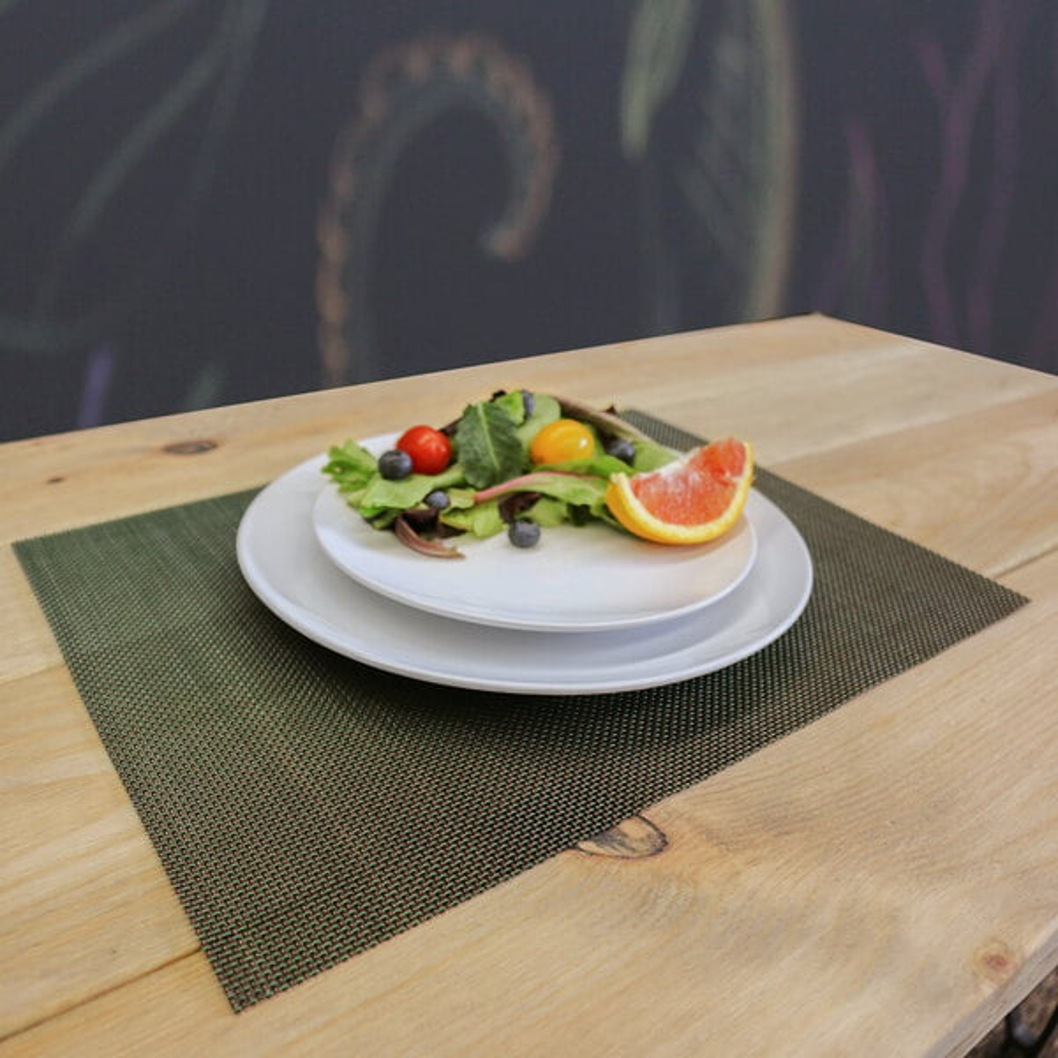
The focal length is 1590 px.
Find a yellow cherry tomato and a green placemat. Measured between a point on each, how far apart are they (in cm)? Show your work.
Yellow cherry tomato: at (561, 443), depth ≈ 77.0 cm
Green placemat: at (411, 760), depth ≈ 61.8 cm
Offset across the image ≈ 14.5 cm
Depth offset = 77.0 - 61.8 = 15.2 cm
Total distance = √(offset across the image² + depth offset²) = √(14.5² + 15.2²) = 21.0 cm
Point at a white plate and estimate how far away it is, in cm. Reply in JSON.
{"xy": [506, 649], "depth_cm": 65.7}
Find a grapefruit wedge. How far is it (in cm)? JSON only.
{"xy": [686, 494], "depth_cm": 72.9}
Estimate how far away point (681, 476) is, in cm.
73.4
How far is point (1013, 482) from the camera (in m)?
0.88
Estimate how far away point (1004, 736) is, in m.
0.65
